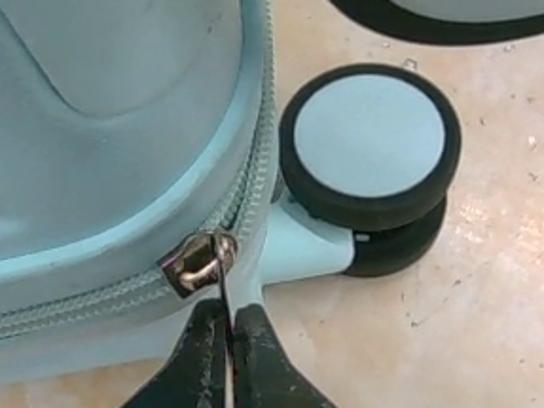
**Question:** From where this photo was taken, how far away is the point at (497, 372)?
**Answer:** 24.5 centimeters

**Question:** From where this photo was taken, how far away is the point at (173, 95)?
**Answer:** 11.0 centimeters

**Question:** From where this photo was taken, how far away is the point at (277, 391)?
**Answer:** 9.7 centimeters

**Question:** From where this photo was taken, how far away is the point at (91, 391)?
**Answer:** 24.9 centimeters

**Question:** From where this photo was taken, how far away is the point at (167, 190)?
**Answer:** 12.1 centimeters

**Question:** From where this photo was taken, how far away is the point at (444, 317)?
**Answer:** 25.3 centimeters

